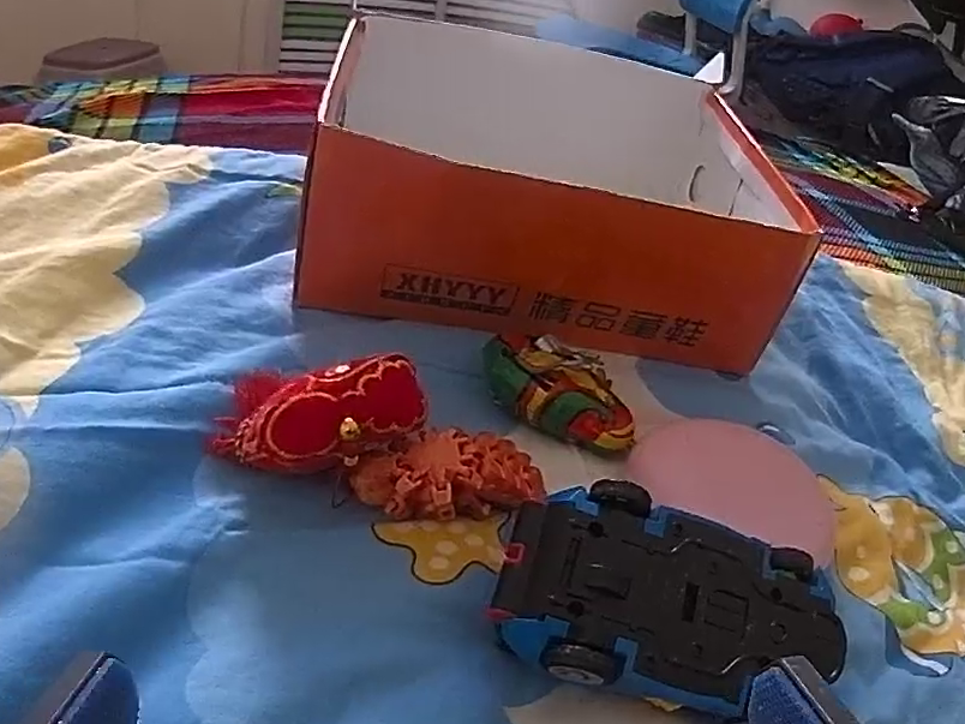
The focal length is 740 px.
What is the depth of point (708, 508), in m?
0.26
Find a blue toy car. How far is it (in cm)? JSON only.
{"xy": [661, 593], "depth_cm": 20.6}
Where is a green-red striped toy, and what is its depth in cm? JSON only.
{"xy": [553, 376], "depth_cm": 29.2}
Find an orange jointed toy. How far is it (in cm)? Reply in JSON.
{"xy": [444, 474], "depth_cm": 24.2}
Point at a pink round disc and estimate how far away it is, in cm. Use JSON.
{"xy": [735, 479], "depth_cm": 27.0}
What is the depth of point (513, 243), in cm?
29.1
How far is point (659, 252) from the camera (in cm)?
29.1
